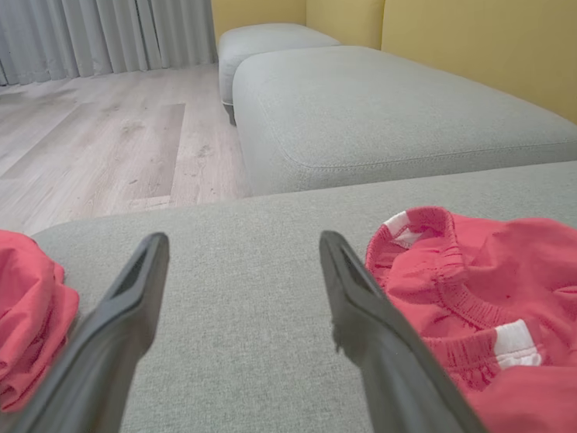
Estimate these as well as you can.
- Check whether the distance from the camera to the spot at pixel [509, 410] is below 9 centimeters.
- No
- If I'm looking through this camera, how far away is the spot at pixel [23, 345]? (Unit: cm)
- 21.2 centimeters
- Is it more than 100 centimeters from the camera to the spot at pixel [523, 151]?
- No
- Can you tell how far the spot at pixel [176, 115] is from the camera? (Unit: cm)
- 205.4 centimeters
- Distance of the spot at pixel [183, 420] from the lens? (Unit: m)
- 0.206 meters
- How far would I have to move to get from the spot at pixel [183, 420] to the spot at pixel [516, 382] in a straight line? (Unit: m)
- 0.164 meters
